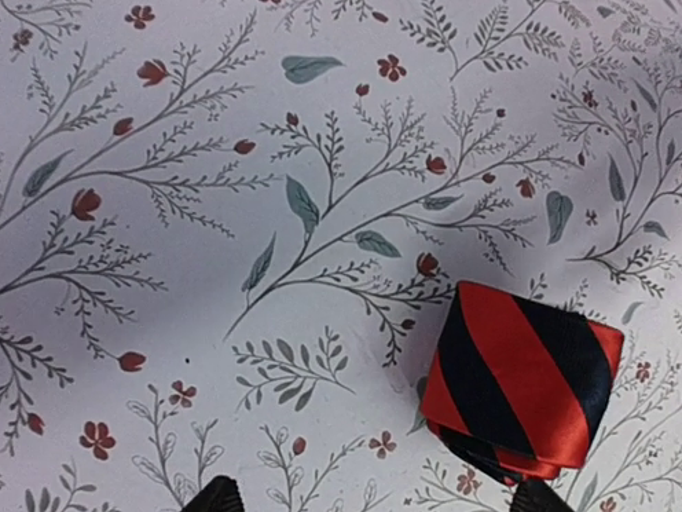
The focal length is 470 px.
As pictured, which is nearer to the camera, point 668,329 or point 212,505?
point 212,505

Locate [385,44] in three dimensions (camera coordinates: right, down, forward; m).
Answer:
(0.024, -0.119, 0.245)

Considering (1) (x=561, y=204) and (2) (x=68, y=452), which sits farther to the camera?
(1) (x=561, y=204)

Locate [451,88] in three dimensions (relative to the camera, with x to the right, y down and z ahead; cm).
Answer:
(6.1, -9.5, 24.8)

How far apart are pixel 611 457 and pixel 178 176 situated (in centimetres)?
28.1

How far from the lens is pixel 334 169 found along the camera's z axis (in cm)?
22.4

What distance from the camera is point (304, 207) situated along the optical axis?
8.54 inches

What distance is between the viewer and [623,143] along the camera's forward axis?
0.895ft

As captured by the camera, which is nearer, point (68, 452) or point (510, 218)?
point (68, 452)

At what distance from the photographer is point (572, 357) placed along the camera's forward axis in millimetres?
157

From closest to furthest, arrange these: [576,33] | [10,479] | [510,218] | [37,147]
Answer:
[10,479] < [37,147] < [510,218] < [576,33]

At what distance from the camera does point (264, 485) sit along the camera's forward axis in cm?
18.9

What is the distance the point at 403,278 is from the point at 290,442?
0.092 meters

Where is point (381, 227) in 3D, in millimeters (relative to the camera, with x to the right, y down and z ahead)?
(19, -13, 223)

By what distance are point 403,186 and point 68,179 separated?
0.164 metres

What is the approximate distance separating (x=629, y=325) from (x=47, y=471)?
1.057ft

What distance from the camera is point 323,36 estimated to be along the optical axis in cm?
23.8

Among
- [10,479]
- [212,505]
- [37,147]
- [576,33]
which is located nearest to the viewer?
[212,505]

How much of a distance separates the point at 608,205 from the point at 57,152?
1.020ft

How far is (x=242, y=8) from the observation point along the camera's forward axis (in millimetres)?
231

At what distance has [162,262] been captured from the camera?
199 millimetres

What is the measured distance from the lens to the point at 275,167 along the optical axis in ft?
0.715

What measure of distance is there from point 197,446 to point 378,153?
0.163 metres
